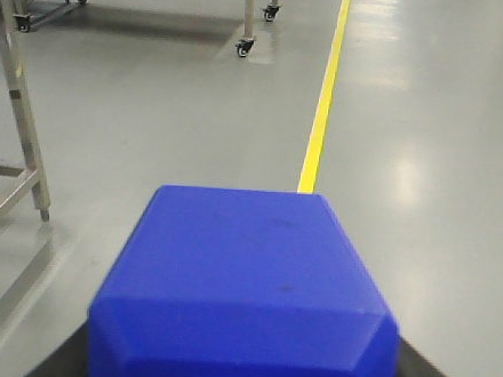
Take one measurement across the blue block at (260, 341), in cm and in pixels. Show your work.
True span ≈ 4.7 cm
Edges: (89, 341), (397, 342)
Span in pixels = √((397 − 89)² + (342 − 341)²) = 308 px
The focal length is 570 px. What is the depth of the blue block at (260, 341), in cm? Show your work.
Depth = focal length × true span ÷ span in pixels = 570 × 4.7 ÷ 308 = 8.7 cm
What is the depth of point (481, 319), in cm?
152.4
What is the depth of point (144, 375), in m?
0.079
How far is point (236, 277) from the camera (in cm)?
10.1
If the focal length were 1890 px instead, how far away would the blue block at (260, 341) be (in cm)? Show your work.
Depth = focal length × true span ÷ span in pixels = 1890 × 4.7 ÷ 308 = 28.8 cm
